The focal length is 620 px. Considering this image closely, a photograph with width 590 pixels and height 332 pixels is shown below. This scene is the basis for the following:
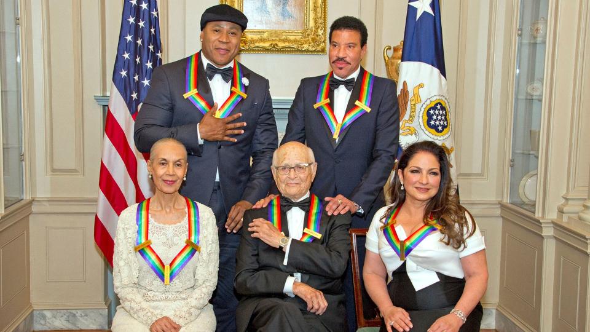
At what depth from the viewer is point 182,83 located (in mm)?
3061

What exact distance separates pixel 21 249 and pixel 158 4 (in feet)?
6.35

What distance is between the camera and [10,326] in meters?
3.97

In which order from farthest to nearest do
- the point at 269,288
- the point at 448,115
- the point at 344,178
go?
the point at 448,115 > the point at 344,178 > the point at 269,288

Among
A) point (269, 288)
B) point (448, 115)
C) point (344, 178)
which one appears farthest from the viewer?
point (448, 115)

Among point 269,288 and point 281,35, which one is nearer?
point 269,288

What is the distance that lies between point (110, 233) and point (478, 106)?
9.03ft

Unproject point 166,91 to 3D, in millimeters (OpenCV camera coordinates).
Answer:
(-637, -367, 3055)

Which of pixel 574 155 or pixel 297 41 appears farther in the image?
pixel 297 41

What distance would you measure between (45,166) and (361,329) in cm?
262

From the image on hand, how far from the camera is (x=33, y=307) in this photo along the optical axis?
14.4ft

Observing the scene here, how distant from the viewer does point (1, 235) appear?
12.3ft

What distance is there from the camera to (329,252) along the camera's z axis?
8.88 feet

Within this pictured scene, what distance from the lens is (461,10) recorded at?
447 cm

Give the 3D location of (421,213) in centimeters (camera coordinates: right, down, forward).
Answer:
(55, 21, 269)

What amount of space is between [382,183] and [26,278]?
8.81 ft

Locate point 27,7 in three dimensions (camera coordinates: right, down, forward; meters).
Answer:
(-1.79, -1.06, 4.13)

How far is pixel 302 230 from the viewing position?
2824 mm

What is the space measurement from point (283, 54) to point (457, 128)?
1399 millimetres

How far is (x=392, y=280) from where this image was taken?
2.69 meters

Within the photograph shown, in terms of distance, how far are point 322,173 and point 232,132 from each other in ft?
1.73

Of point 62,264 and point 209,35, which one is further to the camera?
point 62,264

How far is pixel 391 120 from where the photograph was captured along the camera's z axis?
3178 mm
